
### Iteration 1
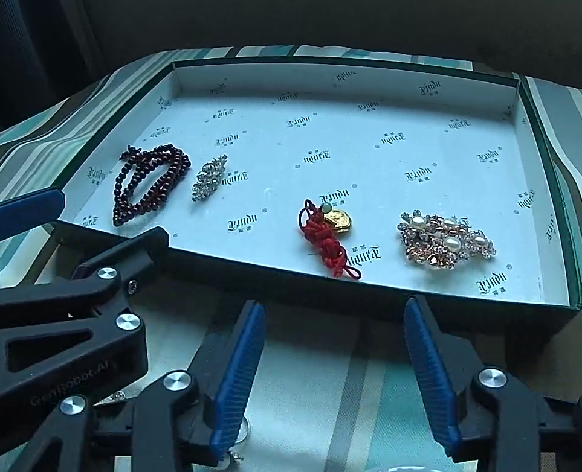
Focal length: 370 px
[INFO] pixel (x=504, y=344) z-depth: 6.2 in
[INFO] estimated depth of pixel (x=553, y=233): 6.6 in

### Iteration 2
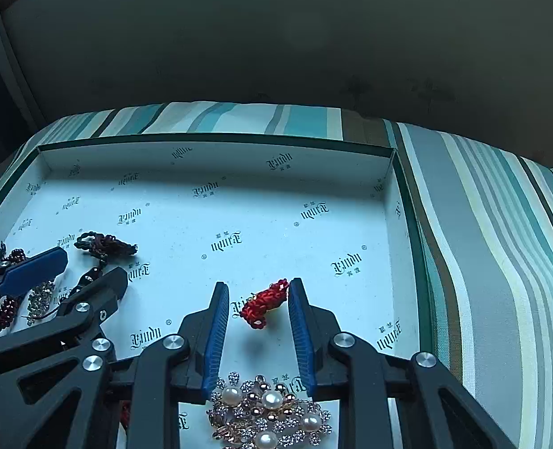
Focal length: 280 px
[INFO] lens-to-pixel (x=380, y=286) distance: 5.7 in
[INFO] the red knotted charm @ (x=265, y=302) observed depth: 4.9 in
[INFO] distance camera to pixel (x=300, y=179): 7.6 in

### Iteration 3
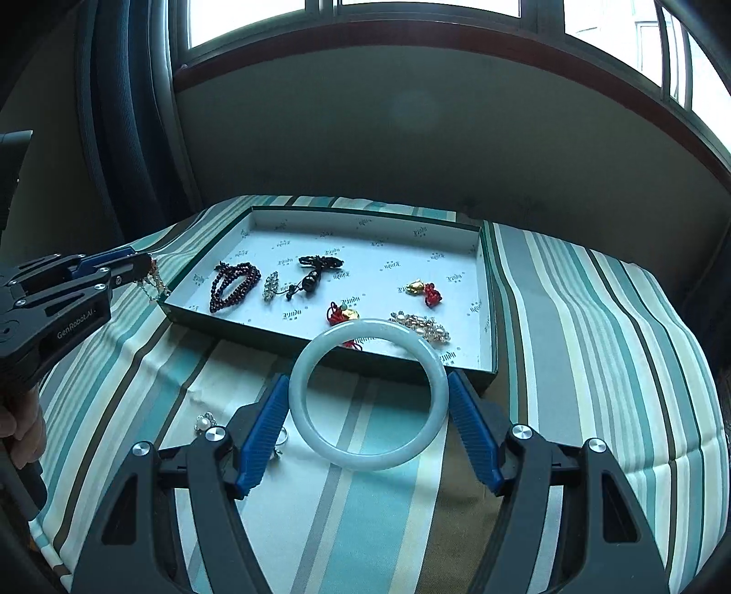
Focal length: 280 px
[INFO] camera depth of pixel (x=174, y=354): 9.3 in
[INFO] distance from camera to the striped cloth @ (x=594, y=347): 9.1 in

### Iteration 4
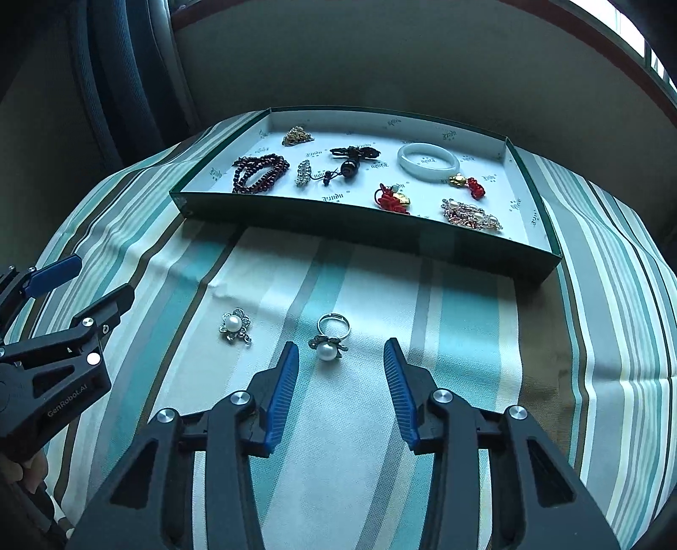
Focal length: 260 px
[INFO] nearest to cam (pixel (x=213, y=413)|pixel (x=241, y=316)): pixel (x=213, y=413)
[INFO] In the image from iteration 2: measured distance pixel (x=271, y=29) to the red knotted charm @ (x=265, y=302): 19.4 in

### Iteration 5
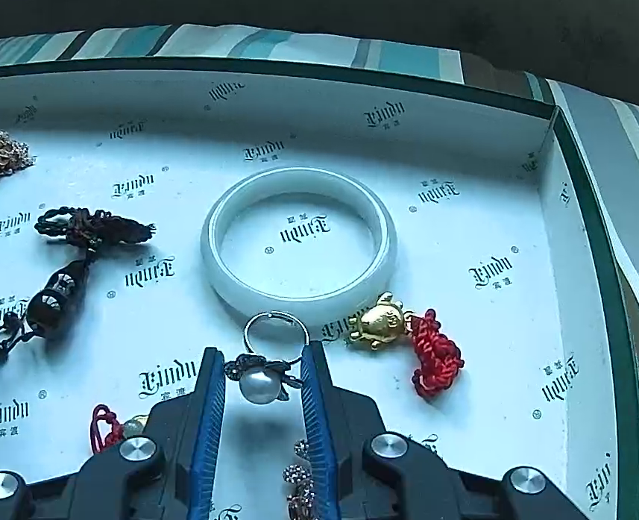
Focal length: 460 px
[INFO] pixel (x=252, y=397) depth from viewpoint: 4.6 in
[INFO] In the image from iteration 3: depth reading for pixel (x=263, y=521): 5.5 in
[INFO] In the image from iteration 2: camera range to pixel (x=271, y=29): 16.3 in
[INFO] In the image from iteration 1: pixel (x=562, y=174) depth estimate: 8.9 in
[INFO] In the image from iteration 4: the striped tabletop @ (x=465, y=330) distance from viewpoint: 5.8 in
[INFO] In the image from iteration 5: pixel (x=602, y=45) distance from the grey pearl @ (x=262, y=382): 24.4 in
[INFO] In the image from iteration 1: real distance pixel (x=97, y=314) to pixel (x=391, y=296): 4.6 in
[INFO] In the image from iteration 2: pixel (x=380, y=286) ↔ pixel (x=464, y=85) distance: 21.6 in
